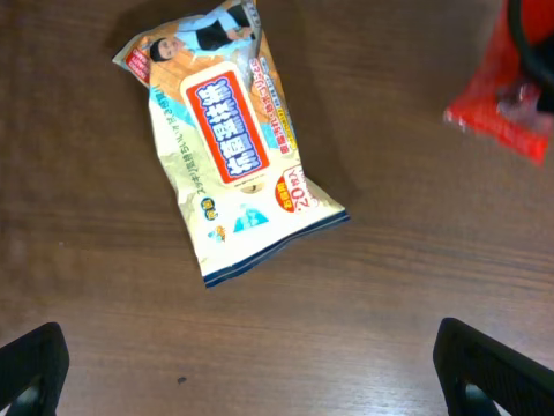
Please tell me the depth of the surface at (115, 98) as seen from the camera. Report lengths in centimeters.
32.9 cm
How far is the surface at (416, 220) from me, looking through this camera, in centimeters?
37.0 cm
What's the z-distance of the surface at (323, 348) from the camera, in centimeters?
35.5 cm
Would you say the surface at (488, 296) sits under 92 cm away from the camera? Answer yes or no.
Yes
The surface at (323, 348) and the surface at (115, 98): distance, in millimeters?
299 mm
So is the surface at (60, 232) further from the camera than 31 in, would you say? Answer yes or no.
No
